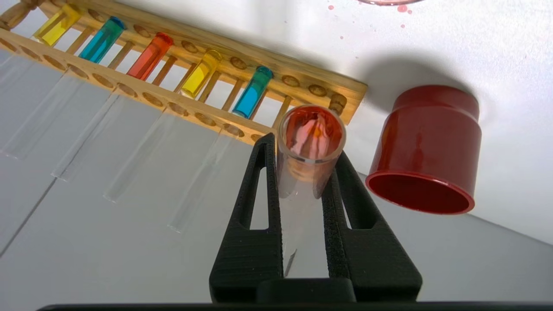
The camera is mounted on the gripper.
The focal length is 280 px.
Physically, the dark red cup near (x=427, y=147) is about 11.5 cm in length.
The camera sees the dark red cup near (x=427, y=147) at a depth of 20.7 cm.
